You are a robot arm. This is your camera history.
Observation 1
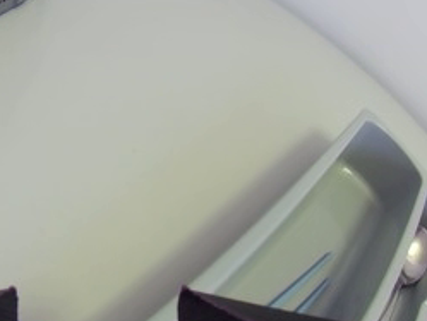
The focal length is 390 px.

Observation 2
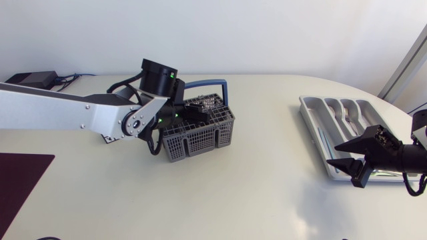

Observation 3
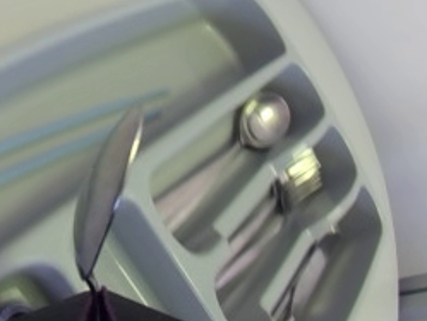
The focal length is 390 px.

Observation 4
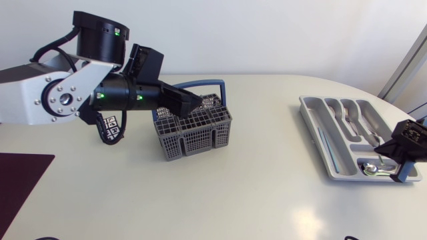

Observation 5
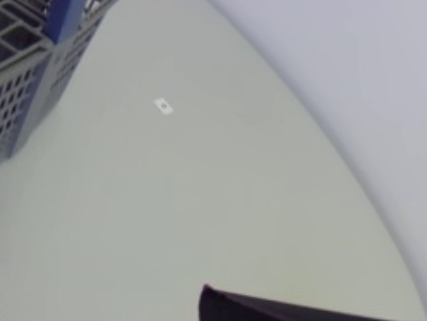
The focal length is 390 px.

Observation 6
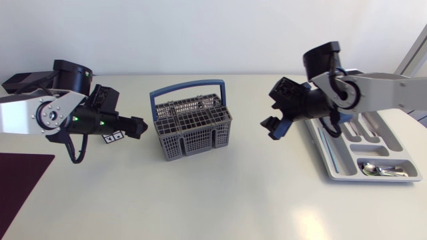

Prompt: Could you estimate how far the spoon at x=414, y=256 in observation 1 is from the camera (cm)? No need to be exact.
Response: 31 cm.

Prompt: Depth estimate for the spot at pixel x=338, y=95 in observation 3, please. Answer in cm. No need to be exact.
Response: I'd say 55 cm.

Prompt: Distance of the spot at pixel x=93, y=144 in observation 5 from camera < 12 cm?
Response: no

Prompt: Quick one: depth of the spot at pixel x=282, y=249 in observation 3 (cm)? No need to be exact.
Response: Maybe 31 cm.

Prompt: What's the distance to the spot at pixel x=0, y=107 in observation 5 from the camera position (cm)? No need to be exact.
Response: 17 cm, roughly.

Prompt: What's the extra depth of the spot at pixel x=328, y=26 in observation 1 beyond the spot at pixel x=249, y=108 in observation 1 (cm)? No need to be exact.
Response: 27 cm more distance.

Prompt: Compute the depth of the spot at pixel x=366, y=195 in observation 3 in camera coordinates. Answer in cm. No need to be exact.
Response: I'd say 37 cm.

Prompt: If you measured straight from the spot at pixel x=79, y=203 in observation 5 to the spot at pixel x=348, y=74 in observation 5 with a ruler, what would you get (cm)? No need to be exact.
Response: Around 44 cm.

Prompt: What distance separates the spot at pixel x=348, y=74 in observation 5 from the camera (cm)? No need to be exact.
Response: Looks like 55 cm.

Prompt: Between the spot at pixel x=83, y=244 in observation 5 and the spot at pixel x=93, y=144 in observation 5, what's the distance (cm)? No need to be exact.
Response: Best guess: 9 cm.

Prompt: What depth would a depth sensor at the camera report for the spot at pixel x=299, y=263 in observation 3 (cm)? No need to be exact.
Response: Somewhere near 30 cm.

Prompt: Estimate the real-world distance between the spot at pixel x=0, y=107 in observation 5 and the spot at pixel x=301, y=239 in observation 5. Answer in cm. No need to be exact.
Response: Somewhere around 33 cm.

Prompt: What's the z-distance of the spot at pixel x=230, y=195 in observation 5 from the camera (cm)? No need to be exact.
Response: I'd estimate 38 cm.

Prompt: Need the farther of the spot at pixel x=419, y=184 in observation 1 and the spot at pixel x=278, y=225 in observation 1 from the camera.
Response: The farther one is the spot at pixel x=419, y=184 in observation 1.

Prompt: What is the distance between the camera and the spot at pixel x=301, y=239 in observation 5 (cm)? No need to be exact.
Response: It's roughly 41 cm from the lens.

